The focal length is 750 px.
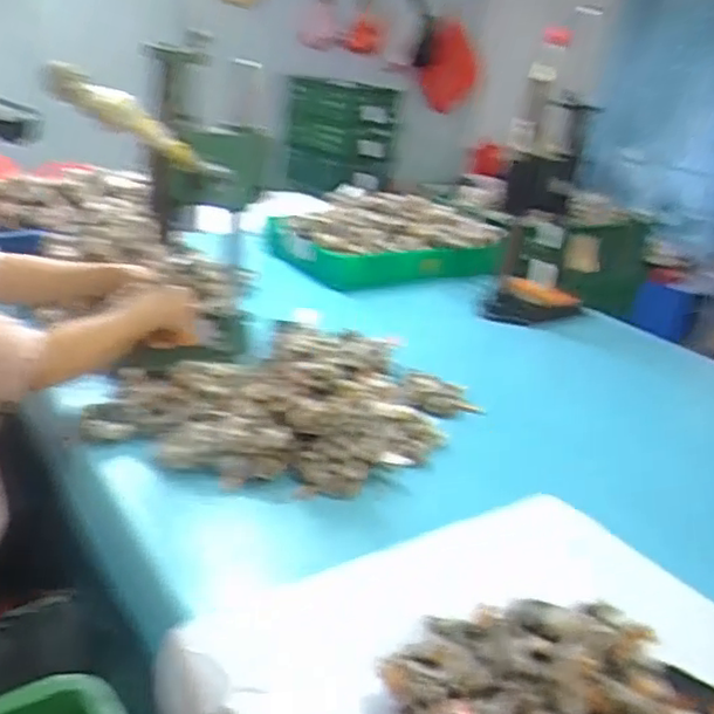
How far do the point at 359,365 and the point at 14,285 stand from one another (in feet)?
2.005

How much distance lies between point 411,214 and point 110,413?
117.0 cm

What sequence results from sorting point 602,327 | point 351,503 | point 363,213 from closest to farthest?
point 351,503
point 602,327
point 363,213

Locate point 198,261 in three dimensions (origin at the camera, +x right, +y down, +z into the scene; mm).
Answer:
(-299, -180, 1416)

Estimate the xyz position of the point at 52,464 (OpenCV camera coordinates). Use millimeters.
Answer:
(-434, 152, 1071)

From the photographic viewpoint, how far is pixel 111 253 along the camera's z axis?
4.668ft

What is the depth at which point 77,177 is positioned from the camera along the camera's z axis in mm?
1632

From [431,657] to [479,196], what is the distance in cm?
200.7

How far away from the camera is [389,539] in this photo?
0.952m

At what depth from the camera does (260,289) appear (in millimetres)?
1840

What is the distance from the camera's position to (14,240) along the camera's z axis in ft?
4.583

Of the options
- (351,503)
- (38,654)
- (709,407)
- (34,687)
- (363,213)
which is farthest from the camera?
(363,213)

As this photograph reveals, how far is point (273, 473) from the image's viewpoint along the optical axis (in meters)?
0.937

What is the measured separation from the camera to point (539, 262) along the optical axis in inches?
72.04

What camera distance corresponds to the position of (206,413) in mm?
999

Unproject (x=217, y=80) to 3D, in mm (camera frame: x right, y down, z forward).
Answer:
(-228, -451, 1225)

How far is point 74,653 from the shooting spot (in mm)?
782

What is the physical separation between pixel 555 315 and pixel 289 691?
114.5cm

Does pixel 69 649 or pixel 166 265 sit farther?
pixel 166 265

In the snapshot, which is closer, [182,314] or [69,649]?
[69,649]

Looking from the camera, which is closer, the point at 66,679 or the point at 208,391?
the point at 66,679

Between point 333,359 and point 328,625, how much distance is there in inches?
13.90

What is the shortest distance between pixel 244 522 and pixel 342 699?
23.9 centimetres
